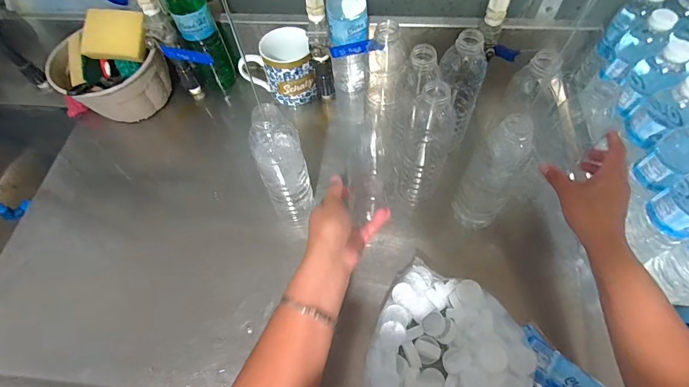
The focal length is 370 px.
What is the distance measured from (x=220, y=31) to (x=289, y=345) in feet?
1.845

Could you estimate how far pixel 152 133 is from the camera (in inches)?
27.19

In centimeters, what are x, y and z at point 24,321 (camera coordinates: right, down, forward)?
(-44.6, 17.8, 51.3)

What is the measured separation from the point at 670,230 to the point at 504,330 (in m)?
0.237

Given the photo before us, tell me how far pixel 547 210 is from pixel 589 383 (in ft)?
0.741

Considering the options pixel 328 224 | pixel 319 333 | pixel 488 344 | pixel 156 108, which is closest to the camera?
pixel 319 333

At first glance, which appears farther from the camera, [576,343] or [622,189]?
[576,343]

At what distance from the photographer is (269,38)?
60.7 cm

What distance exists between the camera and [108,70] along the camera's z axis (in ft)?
2.096

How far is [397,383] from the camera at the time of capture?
41.6 centimetres

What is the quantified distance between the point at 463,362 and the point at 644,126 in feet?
1.278

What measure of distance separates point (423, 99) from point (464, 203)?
0.526ft

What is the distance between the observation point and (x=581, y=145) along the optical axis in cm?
67.8

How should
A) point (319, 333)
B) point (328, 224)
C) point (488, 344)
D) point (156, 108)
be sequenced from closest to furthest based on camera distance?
point (319, 333) < point (328, 224) < point (488, 344) < point (156, 108)

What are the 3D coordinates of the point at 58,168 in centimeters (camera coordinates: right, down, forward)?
(-48.8, -4.3, 62.9)

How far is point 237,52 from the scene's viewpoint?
68.2cm

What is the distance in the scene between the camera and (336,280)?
14.04 inches

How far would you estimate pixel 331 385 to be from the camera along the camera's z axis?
48.0 cm

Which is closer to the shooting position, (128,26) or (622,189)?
(622,189)

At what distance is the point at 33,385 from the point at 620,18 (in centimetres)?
99.8

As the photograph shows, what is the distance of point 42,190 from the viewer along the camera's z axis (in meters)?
0.614

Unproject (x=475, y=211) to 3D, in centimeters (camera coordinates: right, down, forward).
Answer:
(18.7, 2.6, 52.7)

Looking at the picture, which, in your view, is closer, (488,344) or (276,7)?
(488,344)
